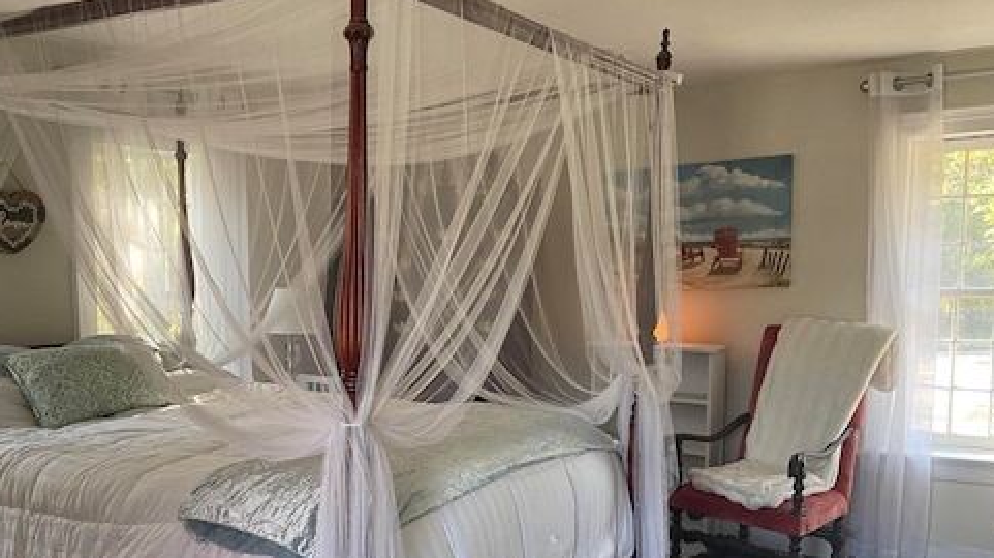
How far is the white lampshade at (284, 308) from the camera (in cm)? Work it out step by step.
Endpoints: (284, 287), (284, 335)
Actual size: about 11.6 cm
Size in pixels = 335 - 287 = 48 px
Focal length: about 990 px
Depth = focal length * actual size / size in pixels = 990 * 11.6 / 48 = 239.2 cm
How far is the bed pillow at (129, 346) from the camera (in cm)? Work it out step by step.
Endpoints: (79, 337), (176, 369)
Actual size: about 27.1 cm
Size in pixels = sqrt((176 - 79)^2 + (369 - 337)^2) = 102 px
Depth = focal length * actual size / size in pixels = 990 * 27.1 / 102 = 263.0 cm
